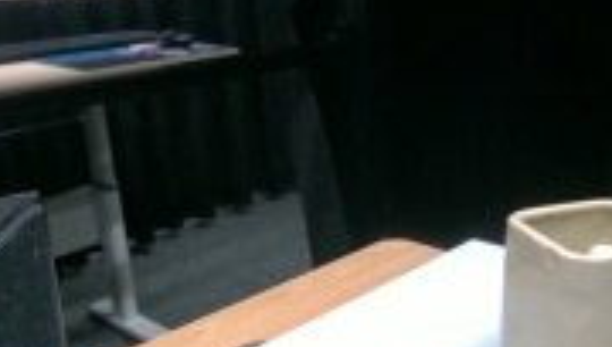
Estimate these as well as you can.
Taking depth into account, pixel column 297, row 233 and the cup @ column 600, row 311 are 236 cm apart.
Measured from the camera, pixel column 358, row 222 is 168 cm away.
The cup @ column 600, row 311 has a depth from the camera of 36 cm.
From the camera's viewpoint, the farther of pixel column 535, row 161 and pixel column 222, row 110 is pixel column 222, row 110.
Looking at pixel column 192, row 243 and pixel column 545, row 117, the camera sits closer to pixel column 545, row 117.
